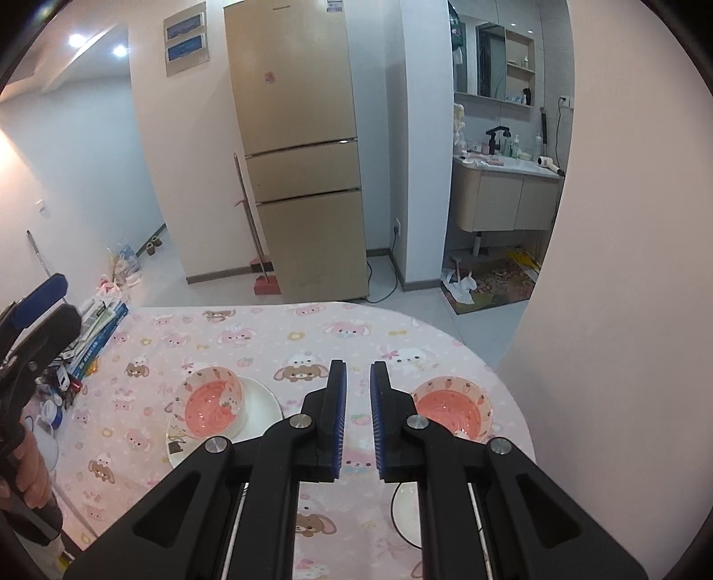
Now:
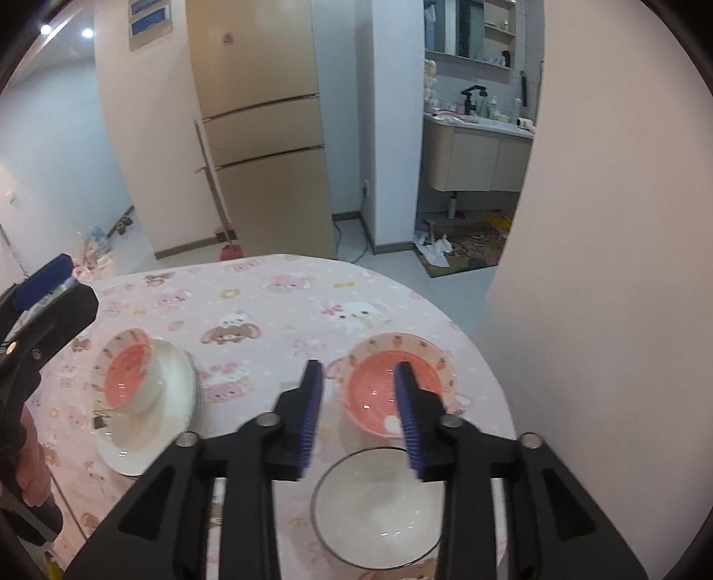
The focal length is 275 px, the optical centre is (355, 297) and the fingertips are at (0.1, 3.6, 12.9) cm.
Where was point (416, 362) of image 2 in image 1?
[461, 398]
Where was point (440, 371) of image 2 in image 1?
[480, 405]
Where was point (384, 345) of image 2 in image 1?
[438, 386]
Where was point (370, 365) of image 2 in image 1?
[427, 402]
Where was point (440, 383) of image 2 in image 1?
[479, 414]
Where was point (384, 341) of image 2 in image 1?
[438, 383]
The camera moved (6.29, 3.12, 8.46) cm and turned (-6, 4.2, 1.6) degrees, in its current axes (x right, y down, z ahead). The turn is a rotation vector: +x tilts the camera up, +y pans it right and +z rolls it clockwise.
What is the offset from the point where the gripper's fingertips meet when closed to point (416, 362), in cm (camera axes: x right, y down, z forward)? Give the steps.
Same point in image 1: (461, 398)
Lens distortion: too large to triangulate
Estimated depth: about 30.7 cm
Right of the camera: about 7.2 cm
Down from the camera: about 7.5 cm
Offset = (right, down, depth) - fingertips = (7.2, 7.5, 30.7) - (0.1, 3.6, 12.9) = (7.1, 3.9, 17.8) cm
Between the fingers? no
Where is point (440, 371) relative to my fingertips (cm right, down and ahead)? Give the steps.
Same point in image 1: (480, 405)
Lens distortion: too large to triangulate
Estimated depth: about 28.0 cm
Right of the camera: about 9.3 cm
Down from the camera: about 8.0 cm
Offset = (right, down, depth) - fingertips = (9.3, 8.0, 28.0) - (0.1, 3.6, 12.9) = (9.2, 4.4, 15.1) cm
Between the fingers? no
